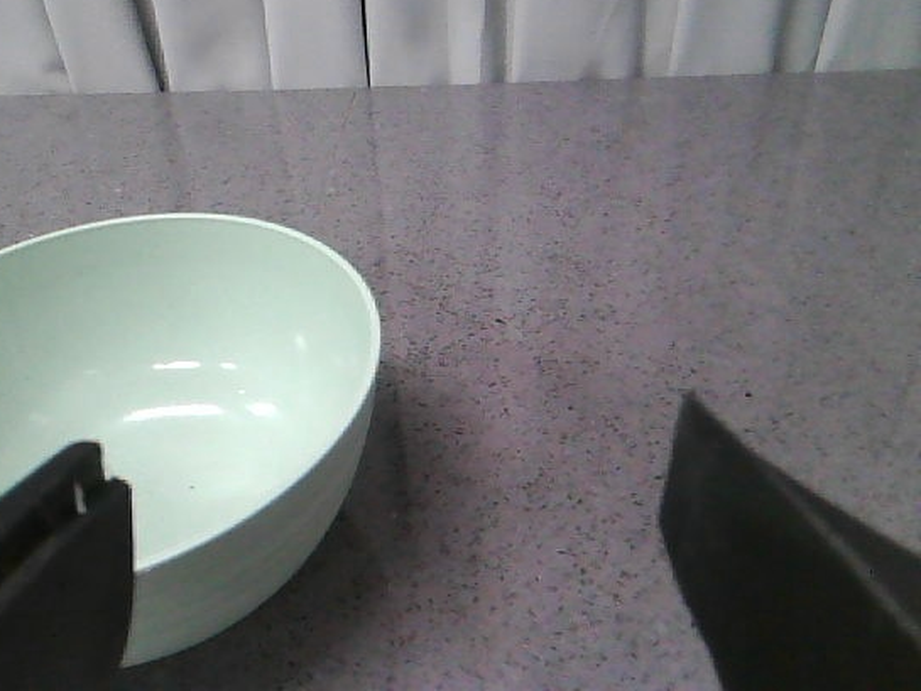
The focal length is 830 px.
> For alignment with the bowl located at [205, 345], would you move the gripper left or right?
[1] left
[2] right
1
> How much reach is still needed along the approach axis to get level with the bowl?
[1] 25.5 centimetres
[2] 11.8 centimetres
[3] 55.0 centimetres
1
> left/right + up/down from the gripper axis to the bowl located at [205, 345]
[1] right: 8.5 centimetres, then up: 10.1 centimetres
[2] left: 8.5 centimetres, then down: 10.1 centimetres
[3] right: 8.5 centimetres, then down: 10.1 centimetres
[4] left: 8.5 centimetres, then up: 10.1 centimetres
2
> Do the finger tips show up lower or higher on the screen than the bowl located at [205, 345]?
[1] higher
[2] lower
2
